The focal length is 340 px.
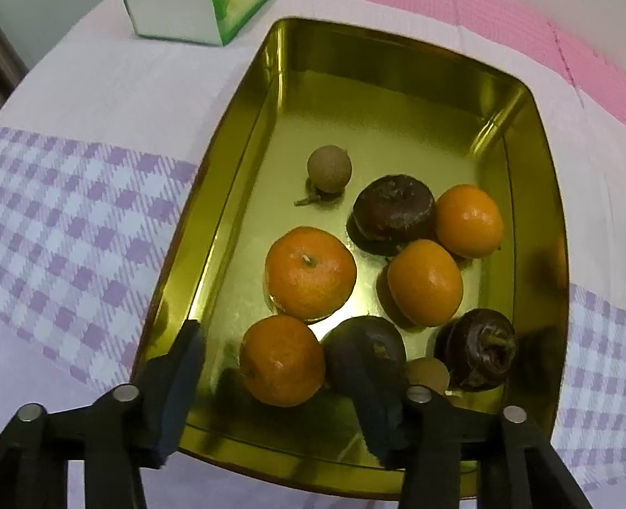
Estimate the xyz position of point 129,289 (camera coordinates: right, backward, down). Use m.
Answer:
(-0.094, -0.156, 0.019)

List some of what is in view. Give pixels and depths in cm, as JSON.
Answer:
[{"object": "gold tin", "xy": [538, 176], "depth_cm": 16.3}, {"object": "orange", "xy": [281, 358], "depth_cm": 12.3}]

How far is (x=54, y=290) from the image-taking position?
15.3 centimetres

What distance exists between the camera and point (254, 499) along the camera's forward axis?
5.13 inches

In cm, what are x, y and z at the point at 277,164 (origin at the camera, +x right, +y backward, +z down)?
(-2.0, -18.9, -5.2)

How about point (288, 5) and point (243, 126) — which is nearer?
point (243, 126)

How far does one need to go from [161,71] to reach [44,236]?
150 millimetres

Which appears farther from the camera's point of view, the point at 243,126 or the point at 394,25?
the point at 394,25

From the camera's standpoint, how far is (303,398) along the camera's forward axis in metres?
0.128

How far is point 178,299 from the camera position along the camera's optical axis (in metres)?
0.134

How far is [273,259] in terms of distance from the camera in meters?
0.142

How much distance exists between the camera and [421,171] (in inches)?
7.70

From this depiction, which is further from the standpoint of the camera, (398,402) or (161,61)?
(161,61)

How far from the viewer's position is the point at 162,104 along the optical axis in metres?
0.199

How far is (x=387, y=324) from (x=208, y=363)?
0.086 meters

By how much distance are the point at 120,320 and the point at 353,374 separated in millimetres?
122

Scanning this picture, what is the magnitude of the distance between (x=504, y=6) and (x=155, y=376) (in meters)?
0.504

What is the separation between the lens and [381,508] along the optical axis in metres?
0.132
